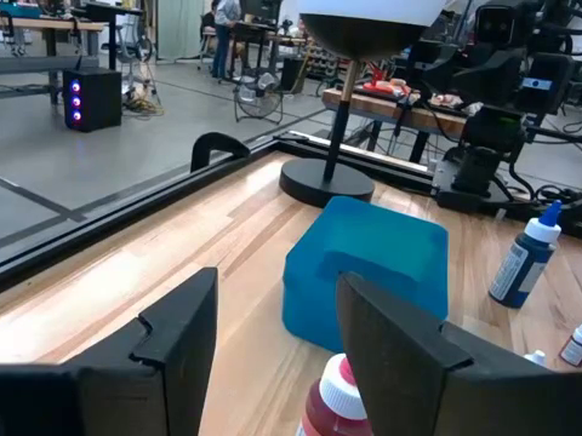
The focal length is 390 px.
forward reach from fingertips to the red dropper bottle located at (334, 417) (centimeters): 4.0
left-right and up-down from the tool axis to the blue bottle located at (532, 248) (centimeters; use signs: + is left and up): [-27.1, -10.2]
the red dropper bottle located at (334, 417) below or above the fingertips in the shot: below
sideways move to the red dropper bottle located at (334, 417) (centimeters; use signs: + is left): -2.8
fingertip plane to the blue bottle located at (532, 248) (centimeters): 25.9
